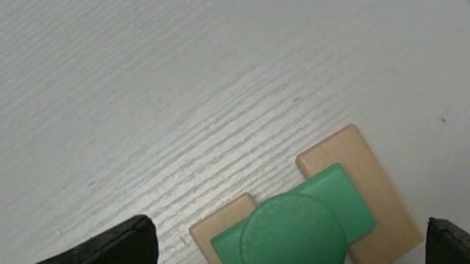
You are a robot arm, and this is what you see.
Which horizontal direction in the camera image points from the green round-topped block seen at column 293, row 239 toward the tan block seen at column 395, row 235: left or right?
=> right
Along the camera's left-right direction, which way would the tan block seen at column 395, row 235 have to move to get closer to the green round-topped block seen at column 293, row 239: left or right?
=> left
